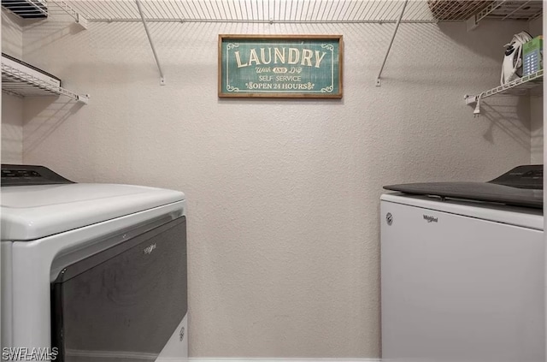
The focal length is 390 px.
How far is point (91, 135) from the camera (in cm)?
189.1
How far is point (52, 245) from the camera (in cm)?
86.0
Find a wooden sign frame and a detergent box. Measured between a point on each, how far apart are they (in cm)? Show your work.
Wooden sign frame: pixel (280, 66), depth ≈ 189.1 cm
Detergent box: pixel (532, 56), depth ≈ 153.8 cm
Gap in the image plane ≈ 99.8 cm
Depth gap = 189.1 - 153.8 = 35.3 cm
Total distance = √(gap in the image plane² + depth gap²) = √(99.8² + 35.3²) = 105.9 cm
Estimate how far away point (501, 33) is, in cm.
190.4
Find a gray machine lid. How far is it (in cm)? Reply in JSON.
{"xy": [491, 190], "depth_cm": 121.7}
